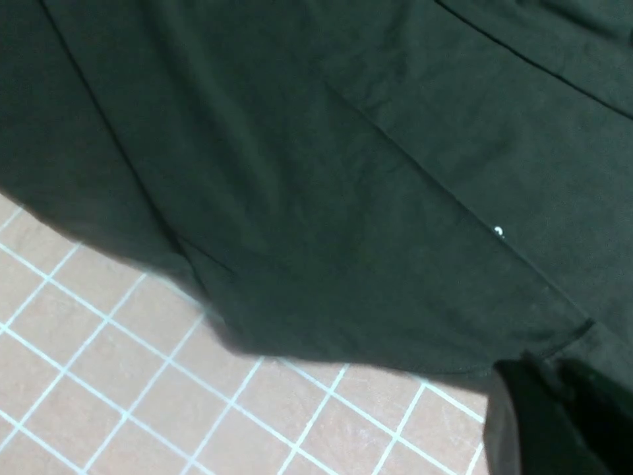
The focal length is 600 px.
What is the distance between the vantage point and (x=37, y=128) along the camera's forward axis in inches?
16.99

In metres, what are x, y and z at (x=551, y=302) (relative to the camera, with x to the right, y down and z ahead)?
(0.164, 0.045, 0.417)

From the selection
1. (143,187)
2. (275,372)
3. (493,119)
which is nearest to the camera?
(275,372)

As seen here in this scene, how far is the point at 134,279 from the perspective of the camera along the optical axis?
1.292 ft

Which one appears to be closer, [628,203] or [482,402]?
[482,402]

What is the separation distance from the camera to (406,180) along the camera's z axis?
44.5 cm

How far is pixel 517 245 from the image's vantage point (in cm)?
43.2

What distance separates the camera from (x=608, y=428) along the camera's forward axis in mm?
86

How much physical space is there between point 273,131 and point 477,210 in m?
0.162

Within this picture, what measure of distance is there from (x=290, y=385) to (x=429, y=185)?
0.591ft

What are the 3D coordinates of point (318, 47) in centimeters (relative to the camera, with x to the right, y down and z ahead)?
(0.1, -15.4, 48.7)

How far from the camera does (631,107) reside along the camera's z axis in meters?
0.490

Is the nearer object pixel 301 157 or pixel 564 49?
pixel 301 157

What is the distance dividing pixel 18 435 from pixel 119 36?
0.979 ft

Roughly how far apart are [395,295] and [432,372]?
2.22 inches

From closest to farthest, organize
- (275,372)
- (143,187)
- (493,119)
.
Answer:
1. (275,372)
2. (143,187)
3. (493,119)

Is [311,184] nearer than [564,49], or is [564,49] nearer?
[311,184]

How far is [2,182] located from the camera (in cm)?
41.2

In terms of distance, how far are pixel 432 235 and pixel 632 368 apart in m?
0.160

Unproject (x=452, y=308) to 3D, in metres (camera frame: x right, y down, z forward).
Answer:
(0.092, 0.048, 0.407)

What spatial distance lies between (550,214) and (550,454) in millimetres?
393

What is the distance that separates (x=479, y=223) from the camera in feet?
1.431

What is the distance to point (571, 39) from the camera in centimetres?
51.2
